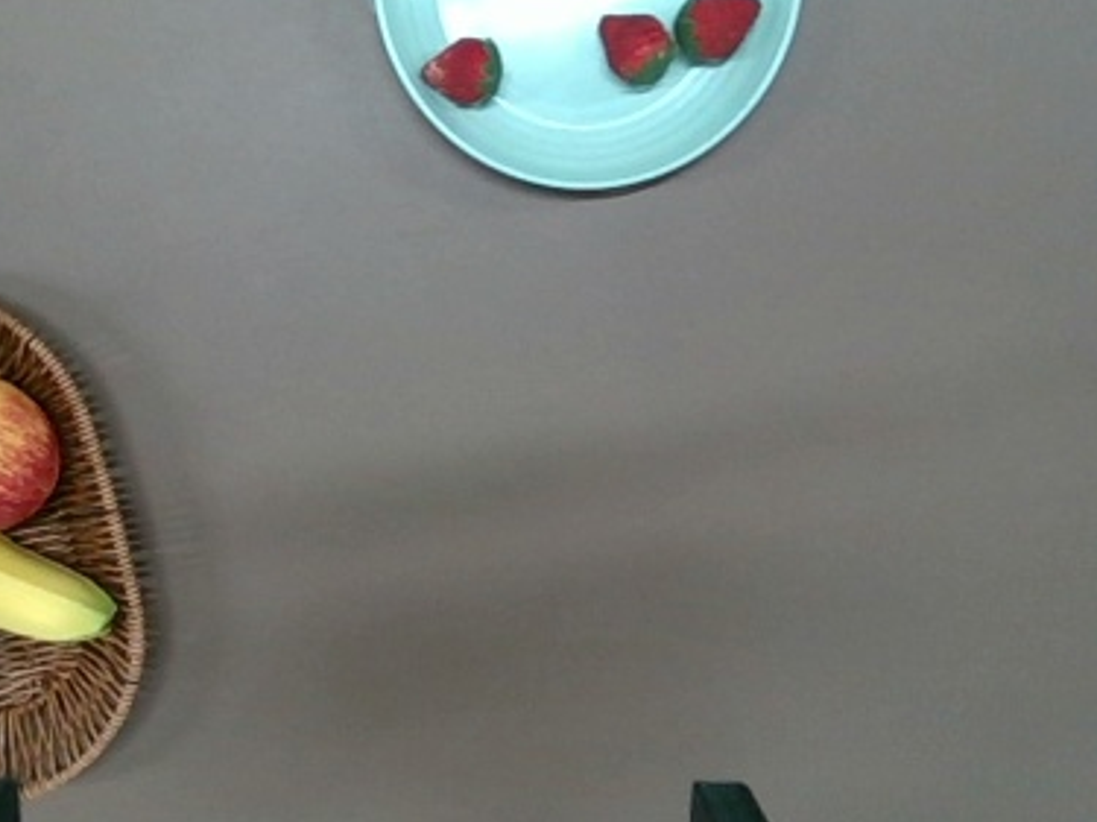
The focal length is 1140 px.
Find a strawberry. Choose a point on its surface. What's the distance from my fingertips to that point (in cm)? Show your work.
Where the fingertips would meet: pixel (359, 806), depth ≈ 16.4 cm
Strawberry: pixel (718, 16), depth ≈ 51.6 cm
Forward = object depth − fingertip depth = 51.6 − 16.4 = 35.2 cm
Right of the fingertips ≈ 14.2 cm
Down from the fingertips ≈ -22.8 cm
Straight-line distance = √(forward² + right² + down²) = √(35.2² + 14.2² + (-22.8)²) = 44.3 cm
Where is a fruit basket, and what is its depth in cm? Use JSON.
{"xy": [48, 709], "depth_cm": 59.2}
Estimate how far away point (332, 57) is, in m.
0.553
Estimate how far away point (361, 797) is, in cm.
60.7
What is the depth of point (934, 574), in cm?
57.8
